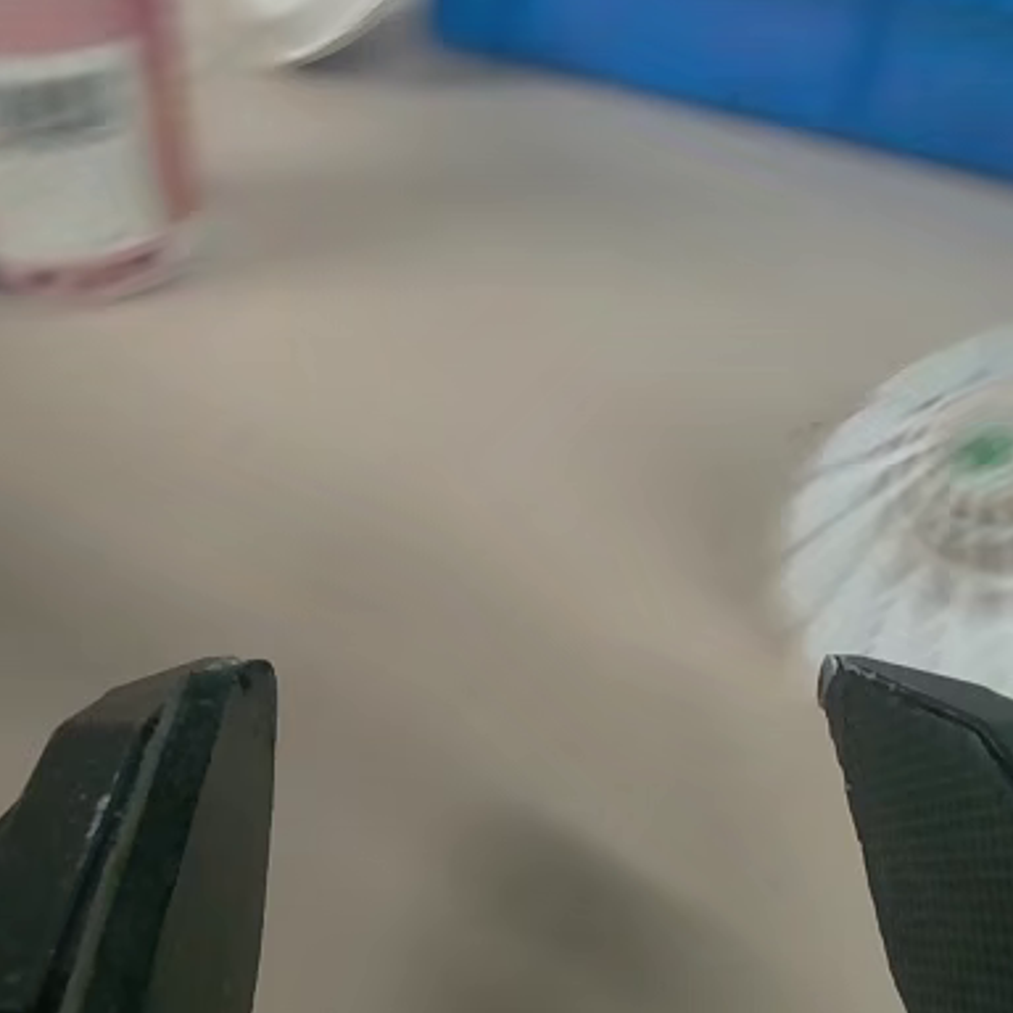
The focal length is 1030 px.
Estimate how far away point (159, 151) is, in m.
0.223
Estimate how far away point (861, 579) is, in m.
0.170
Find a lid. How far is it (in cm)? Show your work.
Pixel: (304, 9)
Opposite edges: (244, 11), (389, 11)
Apparent size = 389 − 244 = 145 px
True size ≈ 4.9 cm
Depth = focal length × true size ÷ apparent size = 1030 × 4.9 ÷ 145 = 34.8 cm
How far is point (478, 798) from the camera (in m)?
0.129
